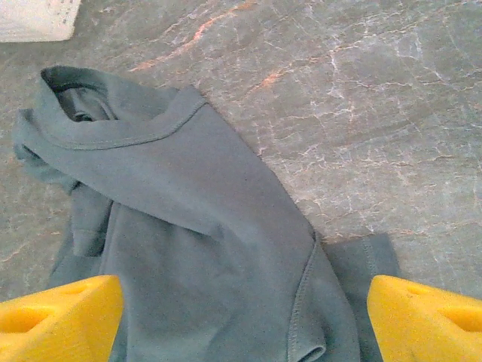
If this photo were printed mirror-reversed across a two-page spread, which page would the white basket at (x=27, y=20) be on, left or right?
right

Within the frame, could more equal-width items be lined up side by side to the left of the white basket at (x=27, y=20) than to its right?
no

